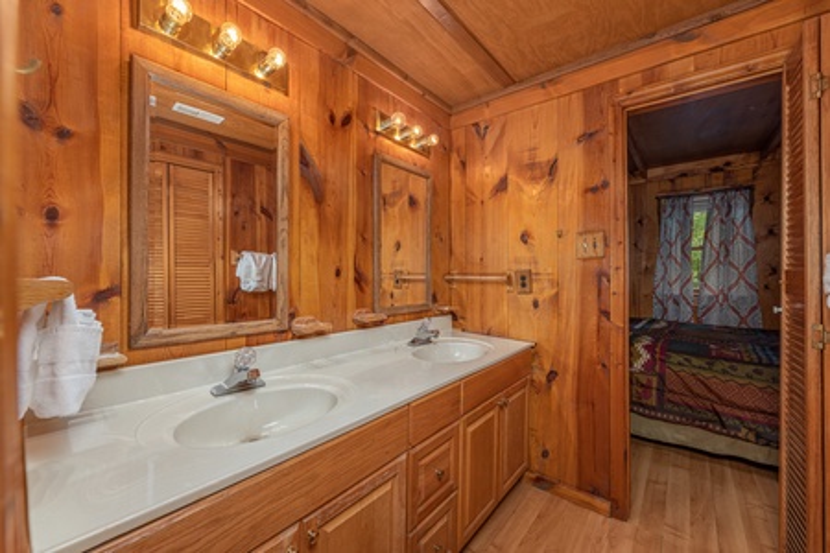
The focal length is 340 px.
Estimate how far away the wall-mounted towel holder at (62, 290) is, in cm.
51.7
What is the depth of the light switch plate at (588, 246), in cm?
169.8
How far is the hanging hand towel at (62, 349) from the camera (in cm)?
73.1
